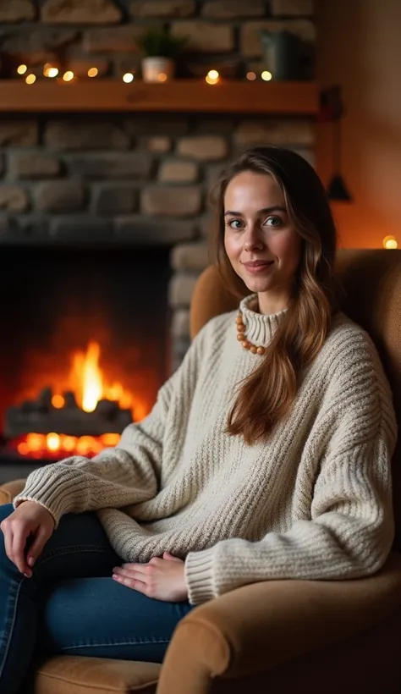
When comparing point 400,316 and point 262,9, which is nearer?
point 400,316

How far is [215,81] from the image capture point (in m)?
3.05

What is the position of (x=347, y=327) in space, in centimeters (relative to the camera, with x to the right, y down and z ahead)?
(25, -3, 164)

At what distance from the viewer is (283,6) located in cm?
306

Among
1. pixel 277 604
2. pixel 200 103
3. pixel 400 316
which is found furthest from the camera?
pixel 200 103

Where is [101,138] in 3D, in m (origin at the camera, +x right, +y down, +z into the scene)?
(-0.32, -0.67, 3.12)

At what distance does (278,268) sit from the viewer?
1.70 m

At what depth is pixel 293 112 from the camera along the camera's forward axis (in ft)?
9.98

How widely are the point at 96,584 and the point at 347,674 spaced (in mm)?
417

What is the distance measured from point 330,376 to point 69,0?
1973 mm

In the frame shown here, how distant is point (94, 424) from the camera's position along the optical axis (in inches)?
129

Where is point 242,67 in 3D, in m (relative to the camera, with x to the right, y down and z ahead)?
(0.13, -0.90, 3.10)

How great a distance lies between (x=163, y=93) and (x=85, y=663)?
6.63 ft

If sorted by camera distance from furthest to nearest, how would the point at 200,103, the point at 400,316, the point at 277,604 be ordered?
1. the point at 200,103
2. the point at 400,316
3. the point at 277,604

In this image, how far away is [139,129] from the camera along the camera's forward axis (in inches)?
122

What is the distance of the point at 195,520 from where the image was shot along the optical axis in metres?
1.65

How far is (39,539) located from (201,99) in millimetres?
1845

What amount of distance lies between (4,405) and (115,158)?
102 cm

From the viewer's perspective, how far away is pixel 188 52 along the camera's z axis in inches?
122

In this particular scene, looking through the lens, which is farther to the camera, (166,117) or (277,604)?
(166,117)

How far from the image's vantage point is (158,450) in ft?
6.17

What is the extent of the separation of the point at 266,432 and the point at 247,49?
1.82 metres
